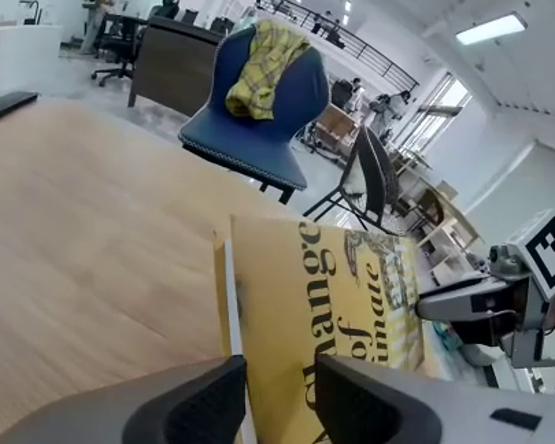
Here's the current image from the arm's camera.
Comparing the surface at 441,303 and the surface at 91,310, the more distant object is the surface at 441,303.
The surface at 225,161 and the surface at 441,303 sit about 20 inches from each other.
Given the surface at 250,233 and the surface at 210,243, the farther one from the lens is the surface at 210,243.
The distance between the lens and the surface at 425,272 is 79 inches.
Comparing how far the surface at 344,89 and the surface at 225,161 are from the camera, the nearer is the surface at 225,161.
A string stretched from the surface at 91,310 to the surface at 425,272 would measure 105 inches.
